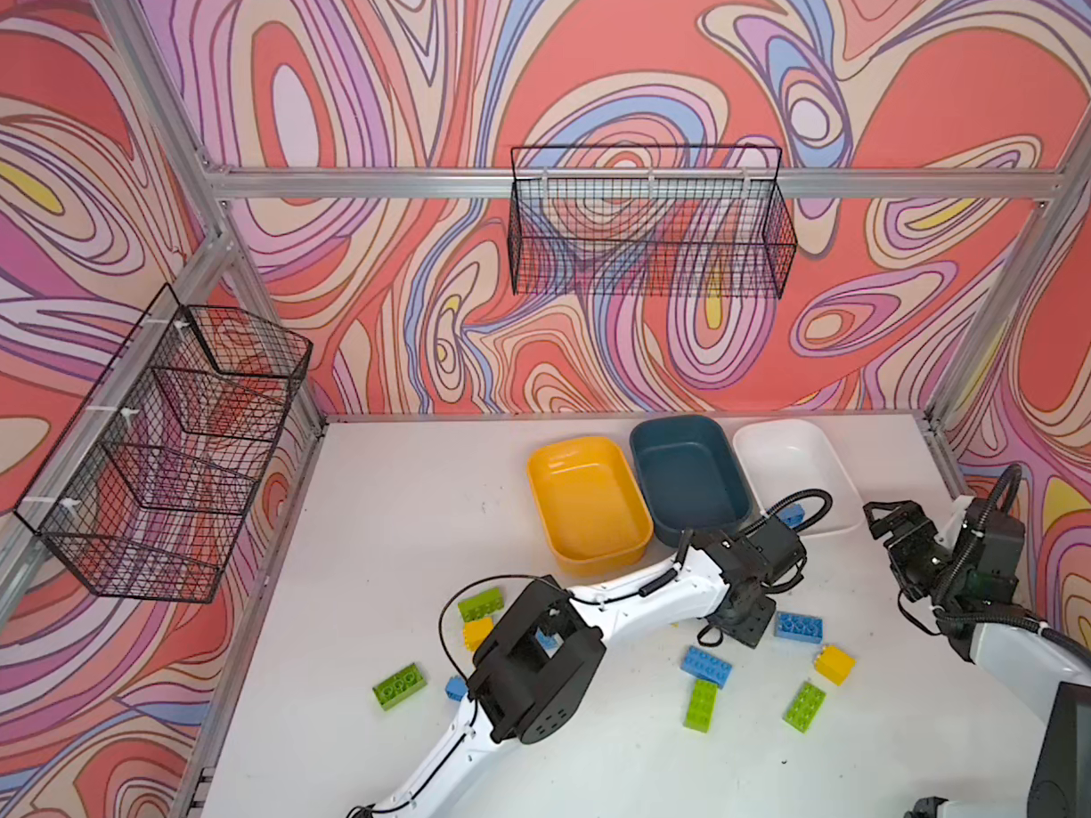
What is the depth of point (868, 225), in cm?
101.4
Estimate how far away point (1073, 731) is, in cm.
45.2
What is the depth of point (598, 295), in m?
1.11
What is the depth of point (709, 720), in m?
0.86
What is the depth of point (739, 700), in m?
0.90
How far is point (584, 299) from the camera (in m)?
1.11
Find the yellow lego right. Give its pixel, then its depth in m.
(833, 663), 0.909 m
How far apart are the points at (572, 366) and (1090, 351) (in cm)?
79.2
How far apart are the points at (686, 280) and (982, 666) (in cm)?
72.6
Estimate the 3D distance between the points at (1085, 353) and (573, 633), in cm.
83.4
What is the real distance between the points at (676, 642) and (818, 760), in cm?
23.8
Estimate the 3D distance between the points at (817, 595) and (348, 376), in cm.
90.7
